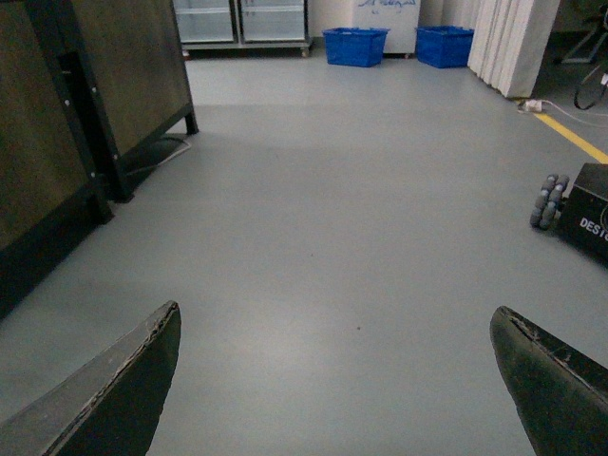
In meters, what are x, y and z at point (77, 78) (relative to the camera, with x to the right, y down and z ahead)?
(-0.630, -0.428, 1.041)

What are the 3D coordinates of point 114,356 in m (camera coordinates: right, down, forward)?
(-0.038, 0.025, 0.074)

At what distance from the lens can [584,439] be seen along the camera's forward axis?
7.0cm

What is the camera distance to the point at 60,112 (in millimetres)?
968

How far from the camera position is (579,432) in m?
0.071

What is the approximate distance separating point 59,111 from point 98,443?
1131mm

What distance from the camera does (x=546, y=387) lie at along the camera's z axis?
7.9 cm

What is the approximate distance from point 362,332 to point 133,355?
72.7 centimetres

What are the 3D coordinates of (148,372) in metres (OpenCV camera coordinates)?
(-0.033, 0.030, 0.080)

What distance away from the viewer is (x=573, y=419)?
0.072 metres

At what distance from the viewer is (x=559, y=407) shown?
0.076 meters

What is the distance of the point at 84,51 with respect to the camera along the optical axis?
104.3 centimetres

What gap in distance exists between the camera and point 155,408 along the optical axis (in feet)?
0.276

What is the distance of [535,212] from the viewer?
3.460ft

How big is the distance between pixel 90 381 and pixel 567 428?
9.2 centimetres

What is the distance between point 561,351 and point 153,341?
3.40 inches

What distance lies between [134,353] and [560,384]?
0.086 metres
